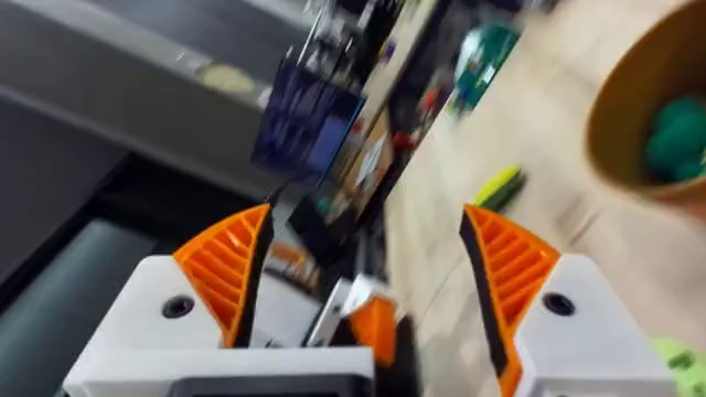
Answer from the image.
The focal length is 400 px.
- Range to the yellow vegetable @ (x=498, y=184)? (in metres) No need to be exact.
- Relative to the camera, the yellow vegetable @ (x=498, y=184) sits at a depth of 0.53 m.
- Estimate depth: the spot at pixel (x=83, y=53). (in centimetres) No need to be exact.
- The spot at pixel (x=83, y=53) sits 279 cm from the camera.
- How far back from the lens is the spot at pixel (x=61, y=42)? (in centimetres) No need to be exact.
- The z-distance from the camera to the spot at pixel (x=61, y=42) is 276 cm.
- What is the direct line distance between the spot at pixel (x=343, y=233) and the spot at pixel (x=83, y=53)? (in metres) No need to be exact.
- Measured point to point, the spot at pixel (x=343, y=233) and the spot at pixel (x=83, y=53) are 2.48 m apart.
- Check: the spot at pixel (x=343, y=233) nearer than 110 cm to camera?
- No.
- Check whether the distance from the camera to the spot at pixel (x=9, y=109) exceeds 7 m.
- No.
